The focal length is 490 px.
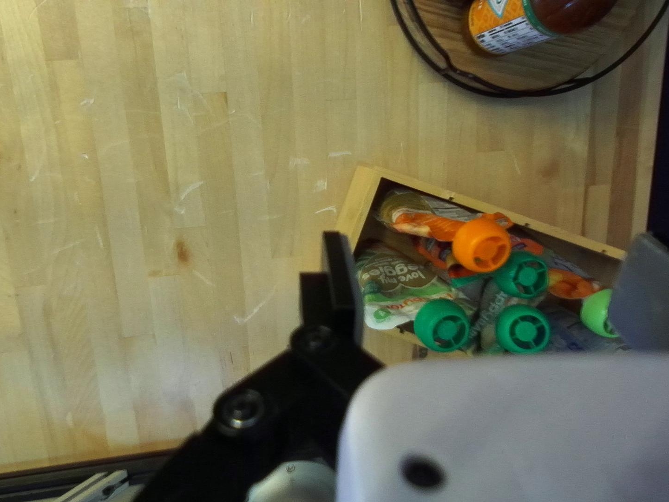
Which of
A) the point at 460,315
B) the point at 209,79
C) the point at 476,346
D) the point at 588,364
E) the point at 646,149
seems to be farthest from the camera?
the point at 646,149

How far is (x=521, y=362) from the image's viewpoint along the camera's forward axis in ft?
0.314

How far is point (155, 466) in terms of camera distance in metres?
0.453

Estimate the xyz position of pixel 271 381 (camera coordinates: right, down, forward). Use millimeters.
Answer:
(-14, 30, 110)

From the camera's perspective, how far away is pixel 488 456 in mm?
75

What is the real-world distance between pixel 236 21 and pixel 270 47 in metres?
0.034

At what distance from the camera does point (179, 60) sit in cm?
38.8

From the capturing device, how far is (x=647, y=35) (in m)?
0.433

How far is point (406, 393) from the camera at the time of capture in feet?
0.290

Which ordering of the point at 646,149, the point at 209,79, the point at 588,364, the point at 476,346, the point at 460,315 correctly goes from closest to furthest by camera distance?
1. the point at 588,364
2. the point at 460,315
3. the point at 476,346
4. the point at 209,79
5. the point at 646,149

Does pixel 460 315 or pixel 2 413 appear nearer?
pixel 460 315

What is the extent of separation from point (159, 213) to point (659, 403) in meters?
0.391

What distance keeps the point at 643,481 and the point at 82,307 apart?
437mm

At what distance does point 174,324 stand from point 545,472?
1.345ft

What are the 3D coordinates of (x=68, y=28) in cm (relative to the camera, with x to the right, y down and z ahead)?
(-21.0, -17.6, 36.3)

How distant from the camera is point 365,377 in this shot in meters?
0.103

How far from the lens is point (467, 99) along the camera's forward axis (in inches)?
17.81

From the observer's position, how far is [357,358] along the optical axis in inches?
4.29

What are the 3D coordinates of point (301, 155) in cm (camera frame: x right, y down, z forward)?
(-3.0, -8.5, 42.9)

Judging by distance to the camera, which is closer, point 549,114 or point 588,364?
point 588,364

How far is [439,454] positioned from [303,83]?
0.384 m

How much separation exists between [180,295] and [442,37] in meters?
0.324

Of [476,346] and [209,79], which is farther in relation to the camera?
[209,79]
